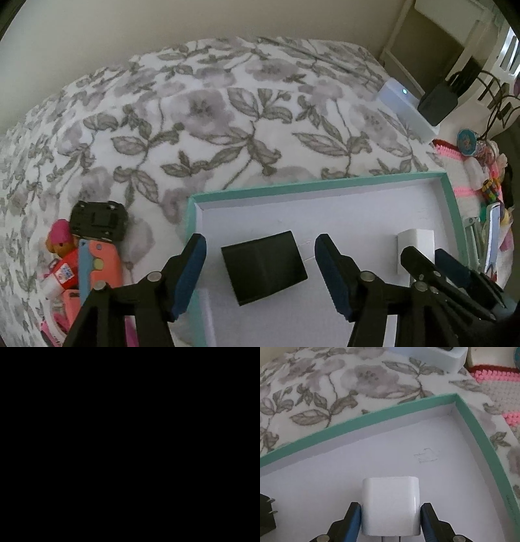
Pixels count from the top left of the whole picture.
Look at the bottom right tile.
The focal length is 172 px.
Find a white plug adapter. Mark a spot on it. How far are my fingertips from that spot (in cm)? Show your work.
Where the fingertips would meet: pixel (390, 508), depth ≈ 12.9 cm
White plug adapter: pixel (390, 506), depth ≈ 11.2 cm
Forward = object depth − fingertip depth = 11.2 − 12.9 = -1.7 cm
Right of the fingertips ≈ 0.0 cm
Down from the fingertips ≈ -0.7 cm
Straight-line distance = √(forward² + right² + down²) = √((-1.7)² + 0.0² + (-0.7)²) = 1.8 cm
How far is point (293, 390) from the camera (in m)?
0.210
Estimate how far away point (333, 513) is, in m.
0.143
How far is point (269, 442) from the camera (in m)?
0.190
